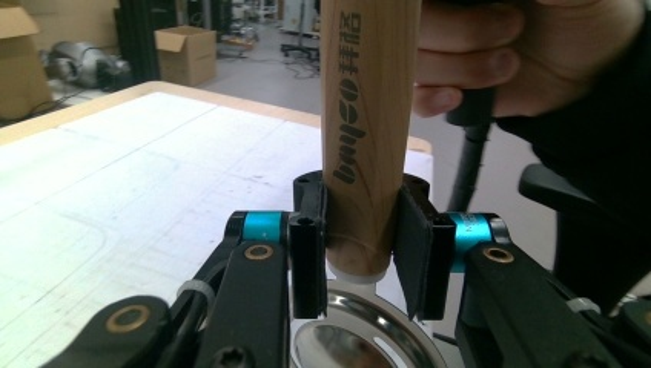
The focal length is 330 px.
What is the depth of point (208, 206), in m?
0.344
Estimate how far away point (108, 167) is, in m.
0.379
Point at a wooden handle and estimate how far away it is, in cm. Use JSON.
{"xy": [369, 32], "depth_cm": 7.5}
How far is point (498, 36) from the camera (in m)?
0.131
